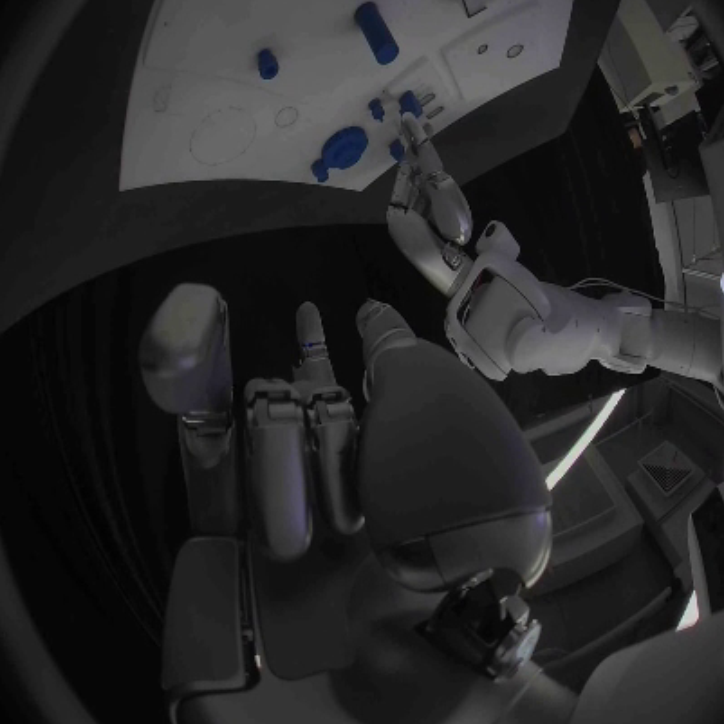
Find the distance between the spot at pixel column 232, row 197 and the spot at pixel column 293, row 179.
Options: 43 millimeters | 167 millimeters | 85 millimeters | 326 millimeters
85 millimeters

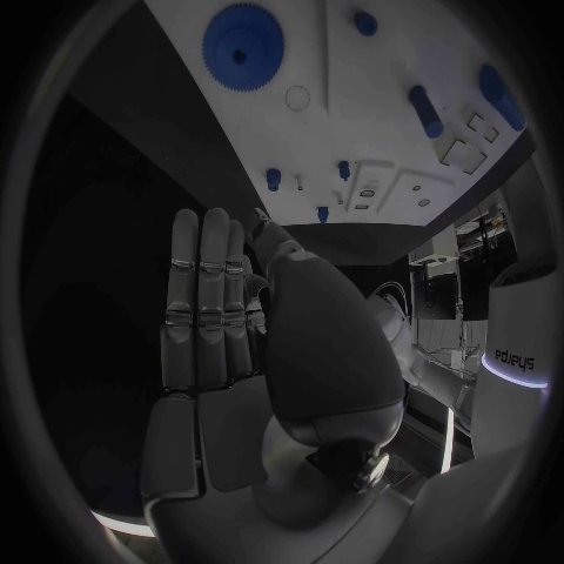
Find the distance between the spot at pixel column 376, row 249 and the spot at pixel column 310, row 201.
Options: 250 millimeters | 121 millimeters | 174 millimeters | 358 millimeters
358 millimeters

